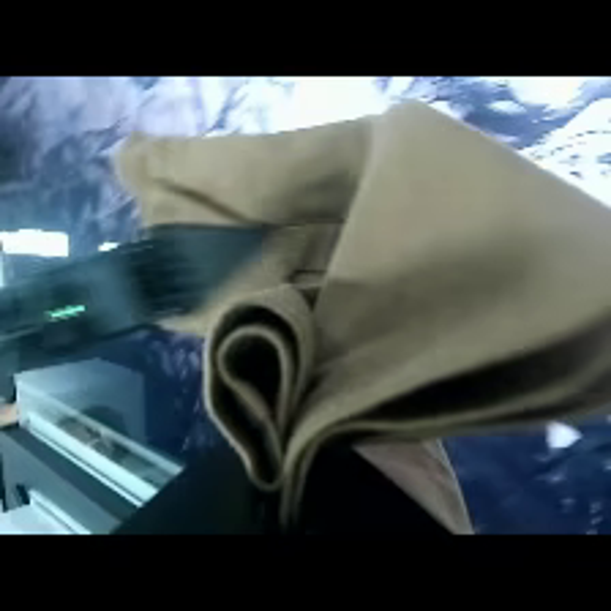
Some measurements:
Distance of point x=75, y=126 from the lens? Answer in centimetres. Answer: 88 cm
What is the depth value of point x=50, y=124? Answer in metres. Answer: 0.93 m
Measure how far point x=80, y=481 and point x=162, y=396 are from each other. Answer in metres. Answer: 0.23 m
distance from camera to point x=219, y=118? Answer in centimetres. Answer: 62 cm
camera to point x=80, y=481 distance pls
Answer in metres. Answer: 0.91 m
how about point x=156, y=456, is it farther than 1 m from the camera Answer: No
